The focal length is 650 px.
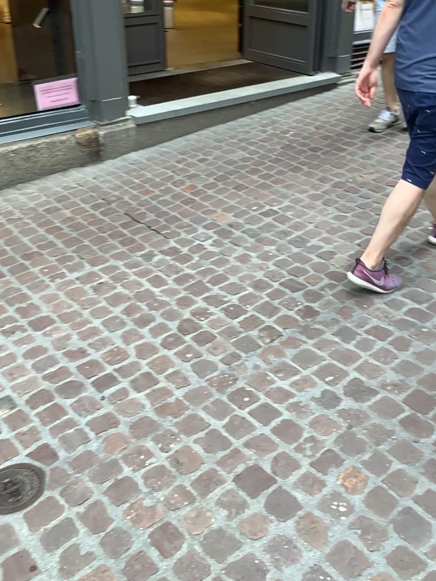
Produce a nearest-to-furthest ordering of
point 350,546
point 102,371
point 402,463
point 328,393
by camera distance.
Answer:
point 350,546
point 402,463
point 328,393
point 102,371

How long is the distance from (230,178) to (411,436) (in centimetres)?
227

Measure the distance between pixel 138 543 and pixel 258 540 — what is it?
0.33 metres

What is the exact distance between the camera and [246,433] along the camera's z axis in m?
2.16

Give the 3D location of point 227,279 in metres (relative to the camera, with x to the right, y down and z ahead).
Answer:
(0.04, -0.05, 2.99)

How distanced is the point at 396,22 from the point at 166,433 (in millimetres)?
1820

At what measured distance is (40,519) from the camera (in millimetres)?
1909

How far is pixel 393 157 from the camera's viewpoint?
163 inches

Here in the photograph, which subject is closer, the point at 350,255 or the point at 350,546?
the point at 350,546

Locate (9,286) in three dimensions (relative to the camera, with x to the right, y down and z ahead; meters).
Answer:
(-0.96, -0.02, 3.03)

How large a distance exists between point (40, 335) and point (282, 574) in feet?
4.74

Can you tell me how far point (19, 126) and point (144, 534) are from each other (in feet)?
9.56

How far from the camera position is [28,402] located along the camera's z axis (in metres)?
2.35

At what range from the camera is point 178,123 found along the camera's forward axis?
15.1ft

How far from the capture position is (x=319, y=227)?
3366 millimetres

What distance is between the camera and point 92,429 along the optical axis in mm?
2215

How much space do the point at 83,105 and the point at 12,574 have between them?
10.3 feet

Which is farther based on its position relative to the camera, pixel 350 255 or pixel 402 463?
pixel 350 255

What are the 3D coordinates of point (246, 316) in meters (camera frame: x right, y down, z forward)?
(0.12, 0.11, 2.74)

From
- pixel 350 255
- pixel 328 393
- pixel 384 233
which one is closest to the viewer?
pixel 328 393

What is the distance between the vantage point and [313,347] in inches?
99.7

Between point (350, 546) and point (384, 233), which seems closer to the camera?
point (350, 546)

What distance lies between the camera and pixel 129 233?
3.42 meters
